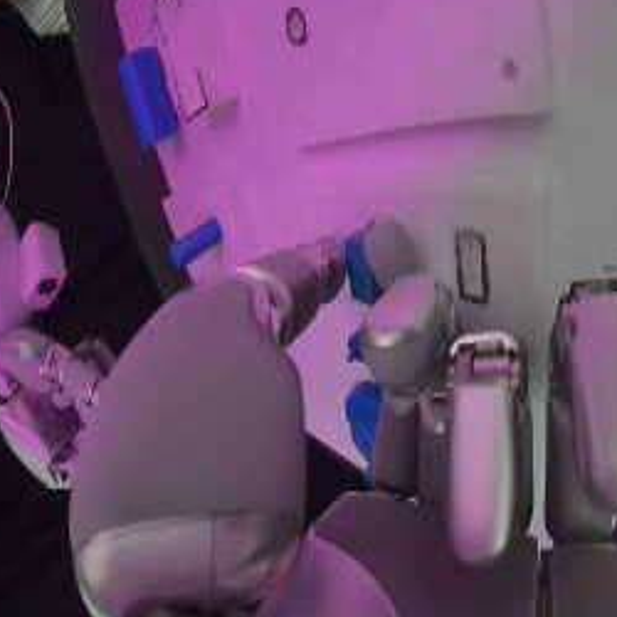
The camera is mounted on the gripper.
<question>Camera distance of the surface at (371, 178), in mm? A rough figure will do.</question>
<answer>Approx. 126mm.</answer>
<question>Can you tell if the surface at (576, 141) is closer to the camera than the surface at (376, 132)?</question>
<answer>Yep.</answer>
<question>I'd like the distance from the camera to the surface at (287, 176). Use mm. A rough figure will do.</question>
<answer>Approx. 161mm.</answer>
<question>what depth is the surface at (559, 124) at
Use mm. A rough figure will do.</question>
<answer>Approx. 72mm.</answer>
